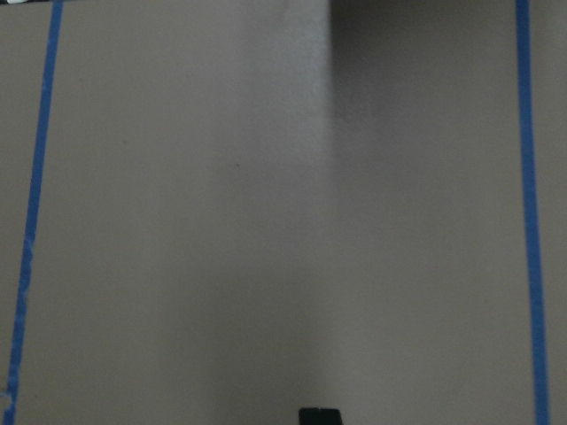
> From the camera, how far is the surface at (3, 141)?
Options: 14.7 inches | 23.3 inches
14.7 inches
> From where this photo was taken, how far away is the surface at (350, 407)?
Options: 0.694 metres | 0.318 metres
0.318 metres
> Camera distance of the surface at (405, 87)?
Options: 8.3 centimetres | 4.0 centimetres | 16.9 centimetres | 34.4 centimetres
34.4 centimetres
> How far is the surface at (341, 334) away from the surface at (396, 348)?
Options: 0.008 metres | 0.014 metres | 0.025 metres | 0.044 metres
0.044 metres
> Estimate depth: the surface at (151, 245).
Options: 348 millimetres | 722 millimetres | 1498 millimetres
348 millimetres
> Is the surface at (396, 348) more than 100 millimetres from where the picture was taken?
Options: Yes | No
Yes
